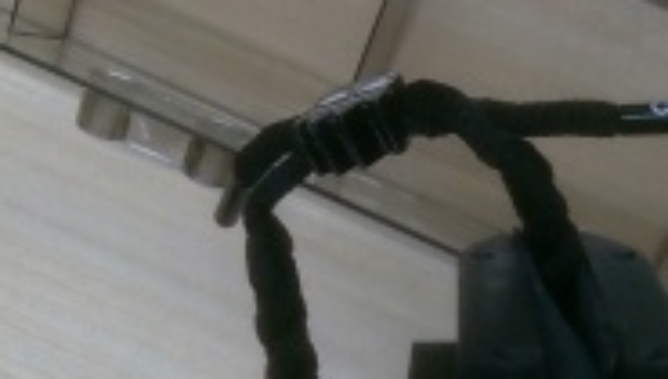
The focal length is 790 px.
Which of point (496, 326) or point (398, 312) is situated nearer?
point (496, 326)

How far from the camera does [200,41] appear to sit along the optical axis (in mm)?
184

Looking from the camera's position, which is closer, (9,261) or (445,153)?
(445,153)

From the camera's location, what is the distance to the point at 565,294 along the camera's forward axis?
9.1 centimetres

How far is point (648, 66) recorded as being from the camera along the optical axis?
15.8 centimetres

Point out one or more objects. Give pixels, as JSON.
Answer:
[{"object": "black braided cord", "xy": [297, 337]}]

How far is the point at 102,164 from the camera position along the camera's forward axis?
0.194 meters

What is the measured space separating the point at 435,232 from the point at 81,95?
0.087m

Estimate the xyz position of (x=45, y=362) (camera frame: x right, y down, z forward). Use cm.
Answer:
(-7.0, 4.3, 20.5)

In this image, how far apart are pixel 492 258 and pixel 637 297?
0.021 m

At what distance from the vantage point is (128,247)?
7.69 inches

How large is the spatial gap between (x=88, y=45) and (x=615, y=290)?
143 mm

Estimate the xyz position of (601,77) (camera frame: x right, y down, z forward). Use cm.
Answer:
(5.7, -2.4, 16.1)

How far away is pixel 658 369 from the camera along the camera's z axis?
71mm

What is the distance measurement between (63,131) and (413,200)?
0.274ft

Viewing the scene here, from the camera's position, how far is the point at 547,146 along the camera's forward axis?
0.166 m

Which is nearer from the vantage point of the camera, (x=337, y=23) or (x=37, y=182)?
(x=337, y=23)

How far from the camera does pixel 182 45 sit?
0.607ft
